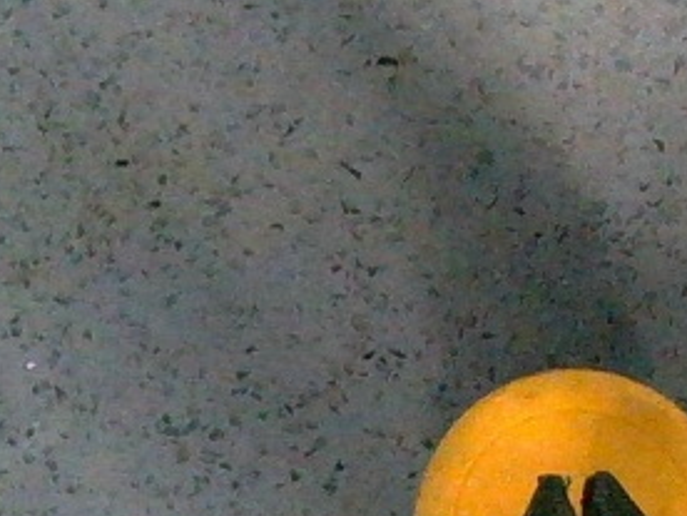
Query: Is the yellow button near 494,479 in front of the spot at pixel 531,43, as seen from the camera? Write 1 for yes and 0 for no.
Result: 1
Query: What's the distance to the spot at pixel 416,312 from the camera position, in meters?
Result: I'd estimate 0.189 m.
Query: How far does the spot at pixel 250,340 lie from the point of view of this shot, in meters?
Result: Its depth is about 0.194 m.
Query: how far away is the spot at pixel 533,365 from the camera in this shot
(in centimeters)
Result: 18.2 cm.
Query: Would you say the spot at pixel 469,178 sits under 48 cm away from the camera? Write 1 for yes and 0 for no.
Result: 1
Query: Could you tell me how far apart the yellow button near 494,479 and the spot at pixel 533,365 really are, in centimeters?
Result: It's about 7.4 cm.
